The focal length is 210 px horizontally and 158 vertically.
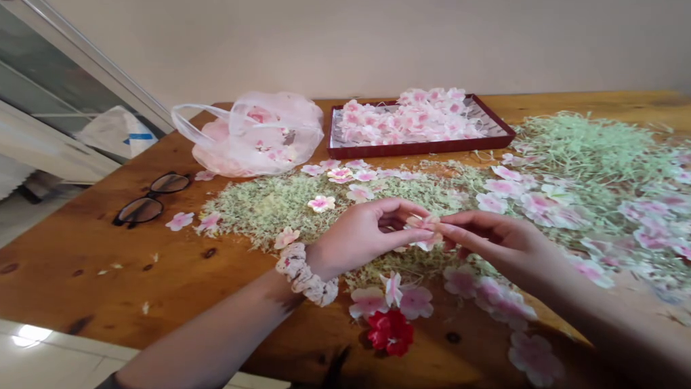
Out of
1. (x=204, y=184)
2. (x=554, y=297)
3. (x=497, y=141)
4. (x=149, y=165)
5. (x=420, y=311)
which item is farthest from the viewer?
(x=149, y=165)

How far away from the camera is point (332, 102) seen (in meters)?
0.584

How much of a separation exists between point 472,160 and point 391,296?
0.313 m

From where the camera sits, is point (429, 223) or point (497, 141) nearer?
point (429, 223)

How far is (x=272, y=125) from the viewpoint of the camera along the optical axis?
0.308 metres

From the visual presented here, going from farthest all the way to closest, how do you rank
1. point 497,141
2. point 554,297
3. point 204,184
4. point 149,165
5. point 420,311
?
1. point 149,165
2. point 204,184
3. point 497,141
4. point 420,311
5. point 554,297

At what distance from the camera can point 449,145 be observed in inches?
14.14

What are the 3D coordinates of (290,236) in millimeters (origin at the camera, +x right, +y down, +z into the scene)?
(-74, 75, 302)

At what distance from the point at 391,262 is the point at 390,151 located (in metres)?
0.244

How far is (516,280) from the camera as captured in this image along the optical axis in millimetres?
169

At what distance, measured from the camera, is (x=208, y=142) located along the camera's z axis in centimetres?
33.8

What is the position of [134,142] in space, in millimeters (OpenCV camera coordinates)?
(-861, -285, 904)

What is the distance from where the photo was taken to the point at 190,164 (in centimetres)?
45.1

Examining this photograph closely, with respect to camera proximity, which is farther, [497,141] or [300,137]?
[300,137]

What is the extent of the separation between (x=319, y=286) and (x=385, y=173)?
0.248 m

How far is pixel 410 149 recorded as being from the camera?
37.2cm

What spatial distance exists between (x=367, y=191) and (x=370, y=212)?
0.410 feet

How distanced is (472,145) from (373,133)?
0.592 ft

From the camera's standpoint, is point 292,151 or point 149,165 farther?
point 149,165

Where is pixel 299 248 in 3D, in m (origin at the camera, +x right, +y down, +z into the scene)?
(-0.038, 0.060, 0.186)

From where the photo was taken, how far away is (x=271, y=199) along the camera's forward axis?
0.338 metres

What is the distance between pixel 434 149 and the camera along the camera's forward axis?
1.212 feet

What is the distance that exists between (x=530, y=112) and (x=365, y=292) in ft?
1.875
